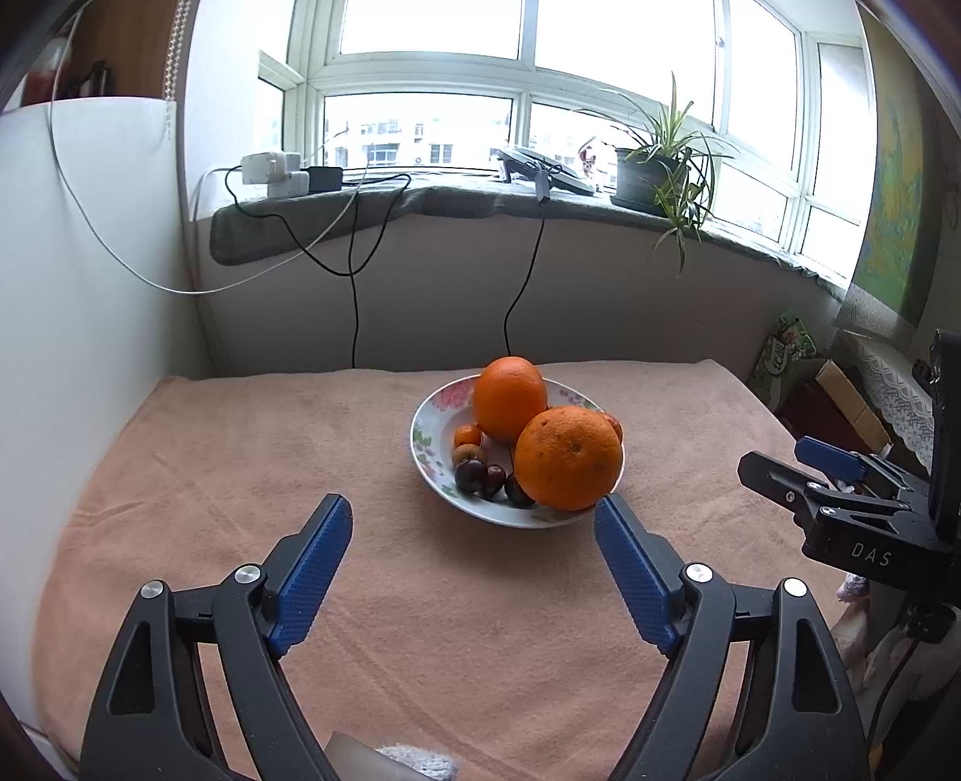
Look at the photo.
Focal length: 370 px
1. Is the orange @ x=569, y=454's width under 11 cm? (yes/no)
yes
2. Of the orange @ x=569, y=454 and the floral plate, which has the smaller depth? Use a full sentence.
From the camera's viewpoint, the closer of the orange @ x=569, y=454 and the floral plate is the orange.
